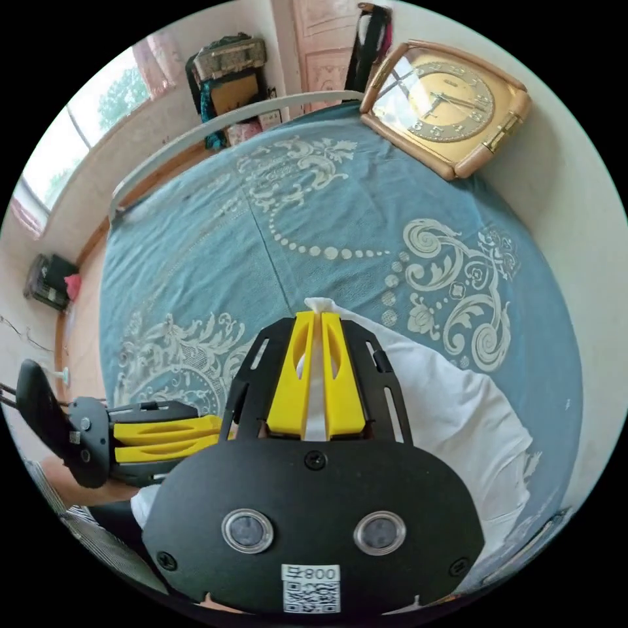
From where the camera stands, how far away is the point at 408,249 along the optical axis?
0.715 ft

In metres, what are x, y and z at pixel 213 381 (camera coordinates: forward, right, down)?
(0.192, -0.123, 0.073)

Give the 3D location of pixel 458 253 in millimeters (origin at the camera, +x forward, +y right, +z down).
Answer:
(211, 209, -97)

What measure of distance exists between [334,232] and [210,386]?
9.92 inches

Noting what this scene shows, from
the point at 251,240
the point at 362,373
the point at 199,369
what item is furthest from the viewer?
the point at 251,240

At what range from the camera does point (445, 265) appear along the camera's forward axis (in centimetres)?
20.9

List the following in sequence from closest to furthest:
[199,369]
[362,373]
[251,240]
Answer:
[362,373] → [199,369] → [251,240]

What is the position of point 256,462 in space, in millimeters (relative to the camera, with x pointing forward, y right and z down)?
(43, -18, 42)

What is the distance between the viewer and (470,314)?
0.189m

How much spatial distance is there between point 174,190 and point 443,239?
58.8cm

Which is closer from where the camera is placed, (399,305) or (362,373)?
(362,373)

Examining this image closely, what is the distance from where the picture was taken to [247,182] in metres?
0.276

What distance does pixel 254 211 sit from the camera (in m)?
0.252

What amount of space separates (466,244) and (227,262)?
358 millimetres

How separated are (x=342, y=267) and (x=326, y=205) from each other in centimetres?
11.3

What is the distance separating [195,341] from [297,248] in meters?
0.180

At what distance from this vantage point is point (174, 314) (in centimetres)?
21.9

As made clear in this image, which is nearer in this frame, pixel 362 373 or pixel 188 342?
pixel 362 373

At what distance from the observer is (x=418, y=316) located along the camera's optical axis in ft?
0.641

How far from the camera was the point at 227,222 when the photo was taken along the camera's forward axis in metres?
0.252

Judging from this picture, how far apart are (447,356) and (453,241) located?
0.173 meters

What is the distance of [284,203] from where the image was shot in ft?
0.826
